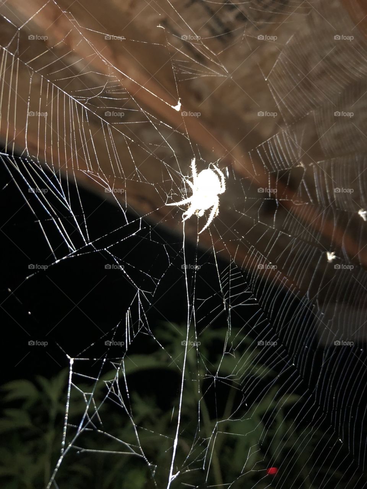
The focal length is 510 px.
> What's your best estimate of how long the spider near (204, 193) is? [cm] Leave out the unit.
2.8
